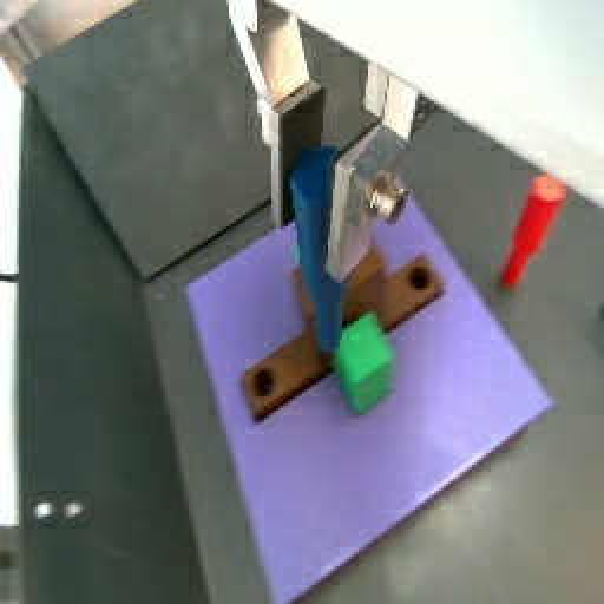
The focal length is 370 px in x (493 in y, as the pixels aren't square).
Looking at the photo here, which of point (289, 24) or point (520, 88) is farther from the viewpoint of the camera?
point (289, 24)

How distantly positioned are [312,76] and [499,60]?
423 millimetres

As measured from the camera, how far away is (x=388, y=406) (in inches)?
11.46

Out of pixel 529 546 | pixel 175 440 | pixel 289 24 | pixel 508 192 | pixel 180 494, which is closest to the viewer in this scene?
pixel 289 24

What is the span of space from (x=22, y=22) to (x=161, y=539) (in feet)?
3.050

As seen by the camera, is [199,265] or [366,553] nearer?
[366,553]

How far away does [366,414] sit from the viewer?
0.292 metres

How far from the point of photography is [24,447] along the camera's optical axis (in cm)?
23.4

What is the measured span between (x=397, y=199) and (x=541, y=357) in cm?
30.6

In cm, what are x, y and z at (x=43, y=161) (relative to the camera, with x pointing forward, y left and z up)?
(38.0, 26.1, 11.2)

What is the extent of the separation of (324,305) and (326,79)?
0.338 meters

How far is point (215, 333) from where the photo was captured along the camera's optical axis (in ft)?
1.125

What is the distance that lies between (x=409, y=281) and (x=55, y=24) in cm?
93.4

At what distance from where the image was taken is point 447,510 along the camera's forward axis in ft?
0.998

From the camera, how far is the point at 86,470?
26.4cm

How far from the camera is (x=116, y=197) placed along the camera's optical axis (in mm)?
423

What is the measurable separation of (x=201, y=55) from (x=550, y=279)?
41.3cm

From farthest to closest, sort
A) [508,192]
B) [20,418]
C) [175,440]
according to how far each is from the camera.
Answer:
[508,192]
[175,440]
[20,418]

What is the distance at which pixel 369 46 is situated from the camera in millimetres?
76

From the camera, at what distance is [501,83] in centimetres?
6.1

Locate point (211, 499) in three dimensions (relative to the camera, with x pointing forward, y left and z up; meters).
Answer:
(0.338, 0.077, -0.134)

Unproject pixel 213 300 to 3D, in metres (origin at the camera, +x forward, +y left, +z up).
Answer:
(0.357, 0.078, 0.003)

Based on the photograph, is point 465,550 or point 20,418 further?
point 465,550
